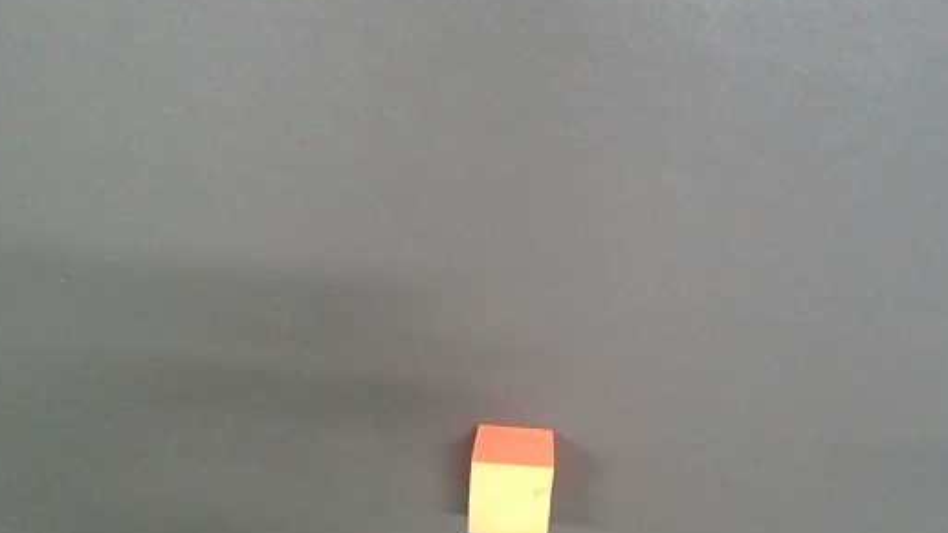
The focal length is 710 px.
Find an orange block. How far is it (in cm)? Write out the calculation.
Pixel: (512, 484)
Opposite edges: (468, 478), (552, 486)
Span in pixels = √((552 − 468)² + (486 − 478)²) = 84 px
True span ≈ 6.2 cm
Distance = focal length × true span / span in pixels = 710 × 6.2 / 84 = 52.4 cm
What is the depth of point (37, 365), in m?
0.57
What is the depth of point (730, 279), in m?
0.52
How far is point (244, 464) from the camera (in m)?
0.59
